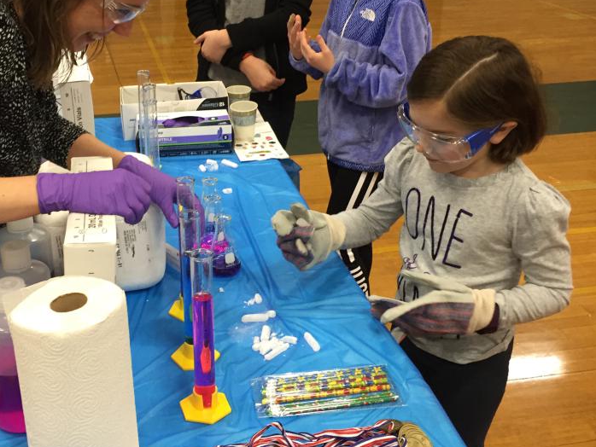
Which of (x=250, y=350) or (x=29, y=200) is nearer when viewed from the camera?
(x=29, y=200)

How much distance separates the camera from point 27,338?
2.74 ft

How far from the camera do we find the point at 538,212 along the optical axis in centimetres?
139

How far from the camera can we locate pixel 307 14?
271cm

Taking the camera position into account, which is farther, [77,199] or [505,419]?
[505,419]

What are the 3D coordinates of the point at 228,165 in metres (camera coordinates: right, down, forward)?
(-0.21, -0.17, 2.17)

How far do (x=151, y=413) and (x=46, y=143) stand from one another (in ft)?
2.28

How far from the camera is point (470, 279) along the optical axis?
4.90 ft

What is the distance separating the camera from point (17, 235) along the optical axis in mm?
1363

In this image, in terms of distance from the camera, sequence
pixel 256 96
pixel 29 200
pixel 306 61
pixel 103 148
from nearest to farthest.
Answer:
1. pixel 29 200
2. pixel 103 148
3. pixel 306 61
4. pixel 256 96

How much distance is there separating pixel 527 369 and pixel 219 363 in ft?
5.10

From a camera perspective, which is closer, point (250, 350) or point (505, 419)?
point (250, 350)

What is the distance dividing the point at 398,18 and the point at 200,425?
1.38m

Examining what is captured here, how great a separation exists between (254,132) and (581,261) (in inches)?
64.6

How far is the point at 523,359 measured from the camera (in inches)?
103

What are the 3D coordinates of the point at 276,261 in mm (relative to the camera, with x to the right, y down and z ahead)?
(-52, 88, 1695)

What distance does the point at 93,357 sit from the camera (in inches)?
34.2

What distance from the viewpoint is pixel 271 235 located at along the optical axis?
181 cm

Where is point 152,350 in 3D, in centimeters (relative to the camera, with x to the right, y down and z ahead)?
(-28, 24, 138)

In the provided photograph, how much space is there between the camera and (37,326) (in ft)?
2.74

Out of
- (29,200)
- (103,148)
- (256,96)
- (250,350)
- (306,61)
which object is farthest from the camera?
(256,96)

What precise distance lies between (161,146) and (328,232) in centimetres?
81

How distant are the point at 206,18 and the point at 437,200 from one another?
1558mm
